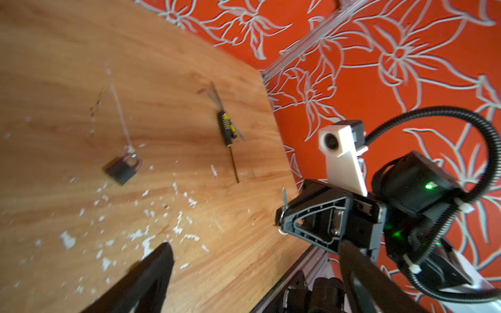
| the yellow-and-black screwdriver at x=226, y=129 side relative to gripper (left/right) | Left. |
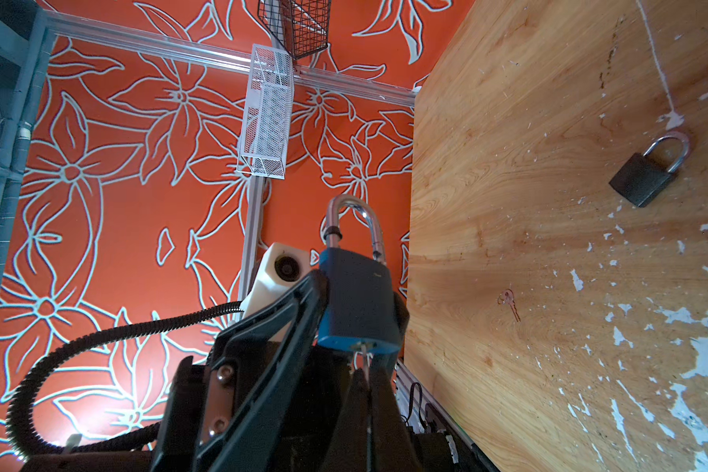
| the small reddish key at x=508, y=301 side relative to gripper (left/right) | Right. |
